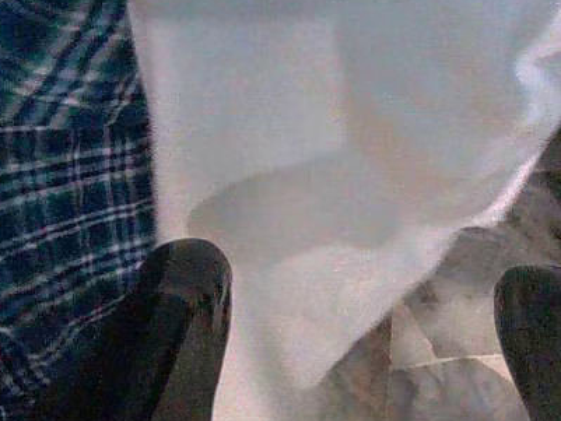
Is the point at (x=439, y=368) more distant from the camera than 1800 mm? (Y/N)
N

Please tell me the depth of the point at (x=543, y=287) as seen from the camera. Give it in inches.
3.4 in

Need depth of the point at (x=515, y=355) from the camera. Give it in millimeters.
94 mm

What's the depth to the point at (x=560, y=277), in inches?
3.4 in

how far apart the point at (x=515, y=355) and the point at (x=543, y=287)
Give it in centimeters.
1.6 cm

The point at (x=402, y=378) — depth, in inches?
28.4 in

